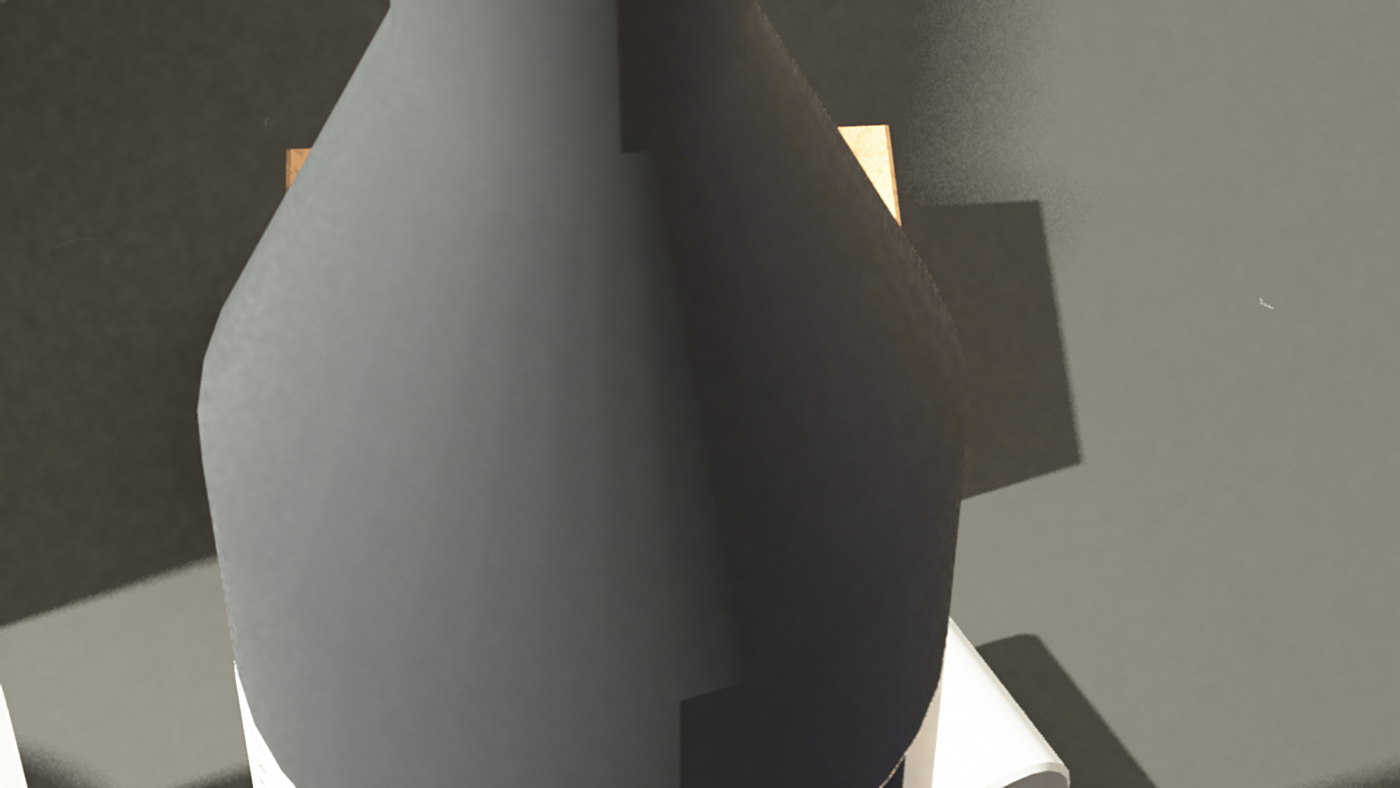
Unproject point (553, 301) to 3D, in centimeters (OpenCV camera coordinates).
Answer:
(-1.3, -0.8, 31.9)

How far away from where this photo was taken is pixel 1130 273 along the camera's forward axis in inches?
24.33

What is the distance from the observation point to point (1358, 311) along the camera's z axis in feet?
2.011

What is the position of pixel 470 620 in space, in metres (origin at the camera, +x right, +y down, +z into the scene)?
(-0.021, 0.021, 0.335)

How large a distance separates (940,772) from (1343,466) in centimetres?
10.6

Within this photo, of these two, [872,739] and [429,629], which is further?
[872,739]

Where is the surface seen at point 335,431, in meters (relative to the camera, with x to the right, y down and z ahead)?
(-0.033, 0.003, 0.335)

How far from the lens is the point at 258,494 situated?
346 millimetres

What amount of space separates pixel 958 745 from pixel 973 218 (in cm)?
12.7

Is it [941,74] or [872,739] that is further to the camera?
[941,74]

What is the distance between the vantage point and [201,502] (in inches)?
23.09

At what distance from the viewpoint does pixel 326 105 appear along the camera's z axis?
2.104 ft

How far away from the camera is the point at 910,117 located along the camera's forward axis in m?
0.640

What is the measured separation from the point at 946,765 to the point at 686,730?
0.187 m

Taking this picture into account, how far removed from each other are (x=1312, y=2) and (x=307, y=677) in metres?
0.353

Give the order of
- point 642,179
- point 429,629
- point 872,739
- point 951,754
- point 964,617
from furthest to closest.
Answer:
point 964,617
point 951,754
point 872,739
point 429,629
point 642,179

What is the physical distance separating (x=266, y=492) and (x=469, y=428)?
0.092 feet

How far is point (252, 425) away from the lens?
34.6cm

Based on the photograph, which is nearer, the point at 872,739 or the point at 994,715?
the point at 872,739

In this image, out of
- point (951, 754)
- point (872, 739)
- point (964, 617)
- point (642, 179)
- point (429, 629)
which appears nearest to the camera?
point (642, 179)

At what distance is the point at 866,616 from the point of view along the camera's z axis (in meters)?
0.347

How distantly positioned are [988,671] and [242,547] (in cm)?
21.2

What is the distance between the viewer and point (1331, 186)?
0.631 metres
